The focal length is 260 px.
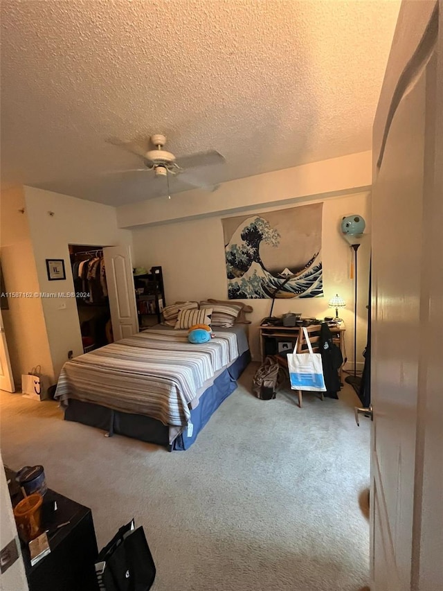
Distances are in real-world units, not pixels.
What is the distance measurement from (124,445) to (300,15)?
320cm

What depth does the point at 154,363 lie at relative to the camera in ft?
8.31

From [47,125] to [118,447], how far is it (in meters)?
2.72

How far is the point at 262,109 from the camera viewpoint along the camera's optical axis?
199 cm

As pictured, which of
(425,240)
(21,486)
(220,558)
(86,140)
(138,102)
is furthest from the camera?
(86,140)

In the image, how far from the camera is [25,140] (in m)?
2.20

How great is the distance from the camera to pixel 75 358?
2.80 meters

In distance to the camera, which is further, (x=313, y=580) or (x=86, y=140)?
(x=86, y=140)

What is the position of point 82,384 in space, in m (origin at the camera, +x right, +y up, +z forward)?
(-1.40, -0.89, 2.60)

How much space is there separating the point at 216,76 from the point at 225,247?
247 centimetres

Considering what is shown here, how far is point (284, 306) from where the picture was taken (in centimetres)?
379

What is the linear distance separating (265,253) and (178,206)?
1.50m

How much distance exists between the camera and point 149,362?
2.56 meters

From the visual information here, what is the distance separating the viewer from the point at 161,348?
301 cm

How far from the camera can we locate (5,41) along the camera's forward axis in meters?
1.31

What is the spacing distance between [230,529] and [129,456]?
106cm

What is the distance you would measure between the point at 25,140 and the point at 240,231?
261 cm

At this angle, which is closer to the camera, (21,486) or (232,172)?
(21,486)

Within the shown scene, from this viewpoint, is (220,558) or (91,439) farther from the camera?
(91,439)

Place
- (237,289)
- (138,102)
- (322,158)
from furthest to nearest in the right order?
(237,289), (322,158), (138,102)

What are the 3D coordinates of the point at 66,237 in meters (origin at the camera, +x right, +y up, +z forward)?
(-2.18, 0.81, 3.66)

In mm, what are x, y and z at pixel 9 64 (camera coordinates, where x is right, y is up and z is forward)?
(-1176, 1282, 1439)

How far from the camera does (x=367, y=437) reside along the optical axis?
2234 mm
